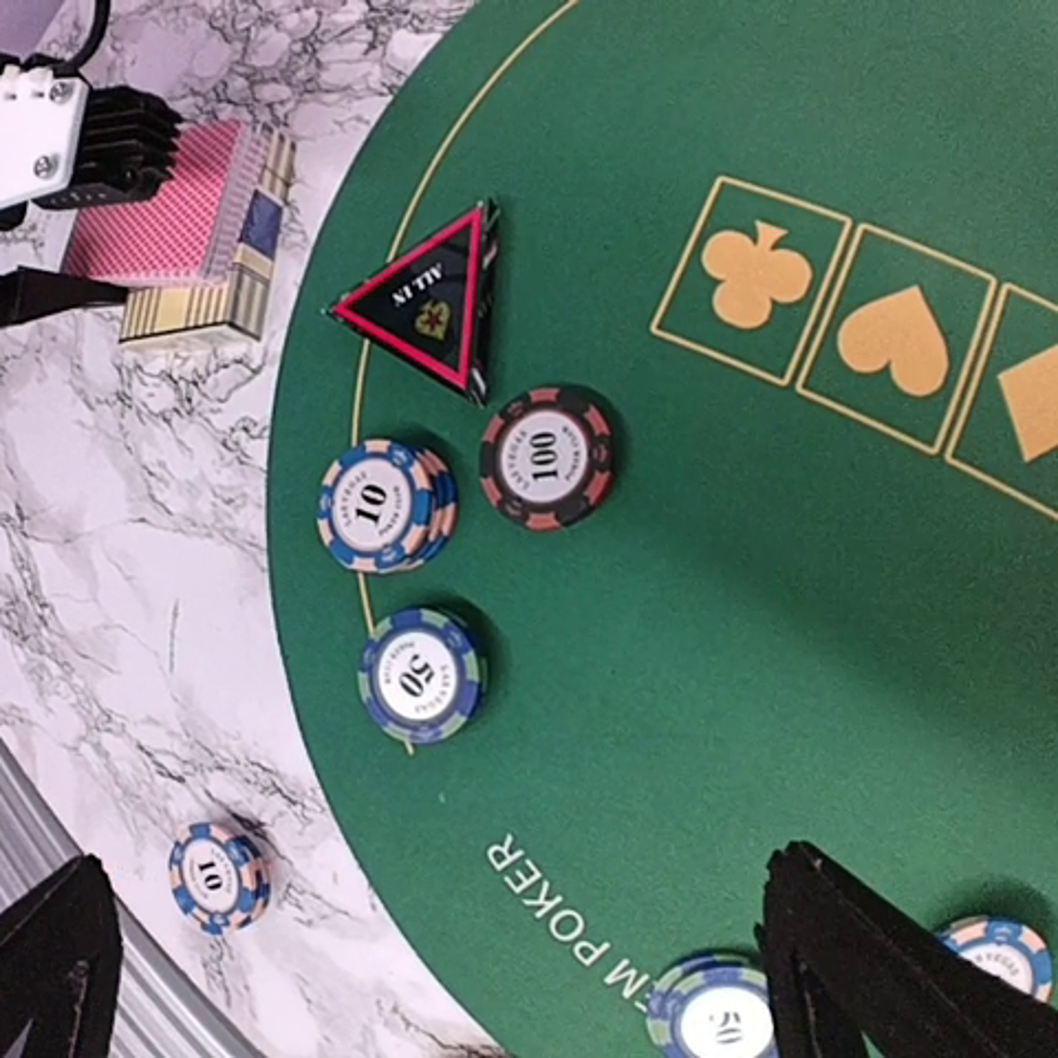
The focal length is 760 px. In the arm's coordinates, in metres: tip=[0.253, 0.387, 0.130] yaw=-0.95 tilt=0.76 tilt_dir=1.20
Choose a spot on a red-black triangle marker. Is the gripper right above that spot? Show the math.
Red-black triangle marker: at (422, 305)
Spot straight below the gripper: (636, 770)
Error right in the picture ≈ -0.058 m
Error up in the picture ≈ 0.141 m
Picture right, in the arm's axes = (cos(yaw), sin(yaw)) = (cos(-0.95), sin(-0.95)) = (0.582, -0.813)
Picture up, in the arm's axes = (-sin(yaw), cos(yaw)) = (0.813, 0.582)
Move = error right × picture right + error up × picture up = -0.058 × (0.582, -0.813) + 0.141 × (0.813, 0.582) = (0.081, 0.129) m
Goal = tip + move = (0.253, 0.387) + (0.081, 0.129) = (0.334, 0.516) m
Distance to move = √(0.081² + 0.129²) = 0.152 m
Lined up (within 0.02 m)? 0.152 ≥ 0.02, so no
